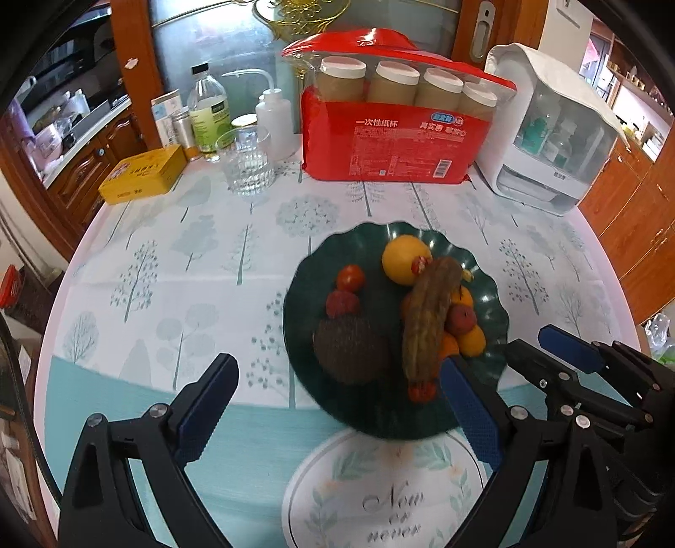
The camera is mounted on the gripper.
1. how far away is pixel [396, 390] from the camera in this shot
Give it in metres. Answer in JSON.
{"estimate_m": 0.23}
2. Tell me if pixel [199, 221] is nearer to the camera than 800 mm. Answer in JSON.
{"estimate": true}
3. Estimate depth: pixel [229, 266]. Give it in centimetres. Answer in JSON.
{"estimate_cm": 30}
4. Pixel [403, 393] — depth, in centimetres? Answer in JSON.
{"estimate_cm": 23}
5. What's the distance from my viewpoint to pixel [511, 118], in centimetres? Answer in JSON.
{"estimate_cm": 28}
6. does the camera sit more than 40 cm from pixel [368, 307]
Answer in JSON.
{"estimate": false}
